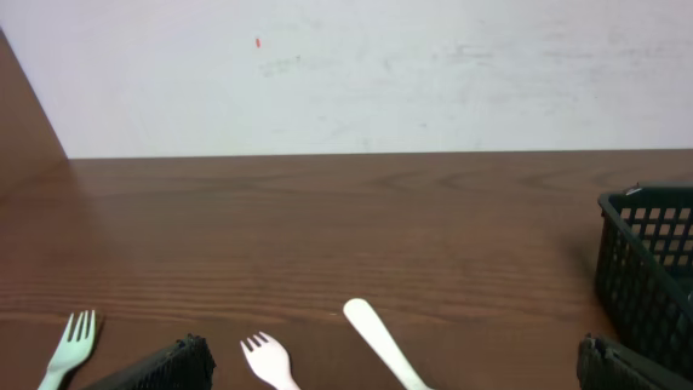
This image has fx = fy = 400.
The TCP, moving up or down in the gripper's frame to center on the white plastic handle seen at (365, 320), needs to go 15 cm down.
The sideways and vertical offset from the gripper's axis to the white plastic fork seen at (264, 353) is 9 cm to the left and 15 cm down.
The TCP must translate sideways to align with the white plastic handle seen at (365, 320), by 2 cm to the left.
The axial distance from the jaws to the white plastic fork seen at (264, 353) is 15 cm.
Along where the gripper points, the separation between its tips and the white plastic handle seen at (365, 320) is 18 cm.
